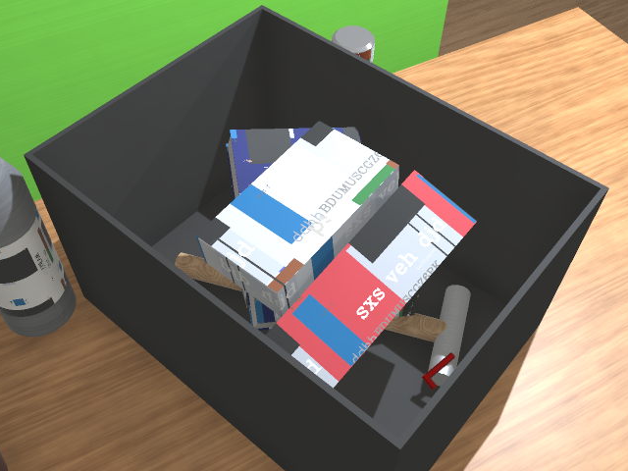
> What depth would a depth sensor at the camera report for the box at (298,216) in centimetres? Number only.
59.8
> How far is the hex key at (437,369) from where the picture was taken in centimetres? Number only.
69.4
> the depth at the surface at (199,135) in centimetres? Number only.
77.9
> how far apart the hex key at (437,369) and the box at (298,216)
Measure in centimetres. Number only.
22.2
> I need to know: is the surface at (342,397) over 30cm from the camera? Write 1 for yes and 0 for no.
1
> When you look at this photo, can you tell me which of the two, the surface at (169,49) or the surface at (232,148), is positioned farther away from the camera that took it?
surface at (169,49)
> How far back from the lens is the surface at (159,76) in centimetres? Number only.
67.9
